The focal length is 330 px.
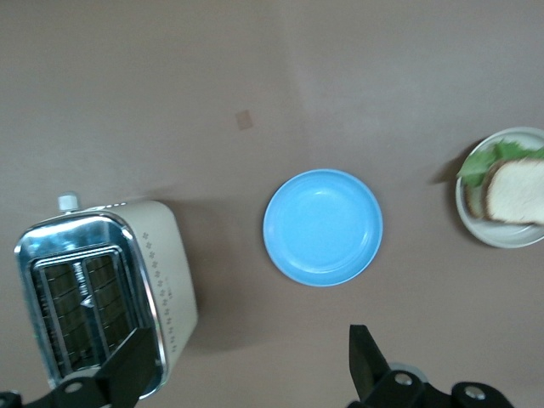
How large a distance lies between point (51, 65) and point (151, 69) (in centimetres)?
16.9

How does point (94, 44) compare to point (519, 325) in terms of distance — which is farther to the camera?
point (519, 325)

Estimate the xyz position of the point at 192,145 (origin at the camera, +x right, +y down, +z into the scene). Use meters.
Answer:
(-0.140, -0.106, 0.562)

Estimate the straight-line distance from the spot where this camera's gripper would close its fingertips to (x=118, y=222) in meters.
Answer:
0.291

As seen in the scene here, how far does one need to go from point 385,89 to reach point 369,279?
1.081 feet

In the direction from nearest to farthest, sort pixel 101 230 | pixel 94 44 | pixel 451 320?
1. pixel 101 230
2. pixel 94 44
3. pixel 451 320

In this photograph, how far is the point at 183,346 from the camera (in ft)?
1.585

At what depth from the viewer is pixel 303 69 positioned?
1.807ft

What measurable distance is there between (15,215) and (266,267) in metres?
0.448

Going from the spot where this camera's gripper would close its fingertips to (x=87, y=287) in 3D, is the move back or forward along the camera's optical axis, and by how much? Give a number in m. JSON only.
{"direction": "forward", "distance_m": 0.234}

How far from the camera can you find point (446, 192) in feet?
1.881

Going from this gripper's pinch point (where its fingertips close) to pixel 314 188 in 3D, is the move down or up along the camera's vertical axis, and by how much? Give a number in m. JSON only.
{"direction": "up", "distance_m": 0.095}

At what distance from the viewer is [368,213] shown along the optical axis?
562 mm

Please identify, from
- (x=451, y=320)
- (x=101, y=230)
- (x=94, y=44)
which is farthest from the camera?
(x=451, y=320)

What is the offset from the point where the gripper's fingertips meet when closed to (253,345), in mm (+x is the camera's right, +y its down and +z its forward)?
(-28, 189, 433)

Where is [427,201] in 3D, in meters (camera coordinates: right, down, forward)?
(0.268, -0.012, 0.574)

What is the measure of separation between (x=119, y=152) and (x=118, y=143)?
0.016 m

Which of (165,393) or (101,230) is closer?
(101,230)

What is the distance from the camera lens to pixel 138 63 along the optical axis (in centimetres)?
54.8

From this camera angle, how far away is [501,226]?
0.570 m

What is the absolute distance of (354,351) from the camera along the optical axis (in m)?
0.137

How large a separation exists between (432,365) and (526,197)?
0.339 meters

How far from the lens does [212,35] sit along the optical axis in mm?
545

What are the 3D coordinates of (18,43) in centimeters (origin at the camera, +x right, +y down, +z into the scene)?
(-42.6, -27.2, 54.4)

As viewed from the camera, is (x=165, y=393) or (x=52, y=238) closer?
(x=52, y=238)

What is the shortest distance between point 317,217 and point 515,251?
0.363 m

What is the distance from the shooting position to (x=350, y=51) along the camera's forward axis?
54.9 centimetres
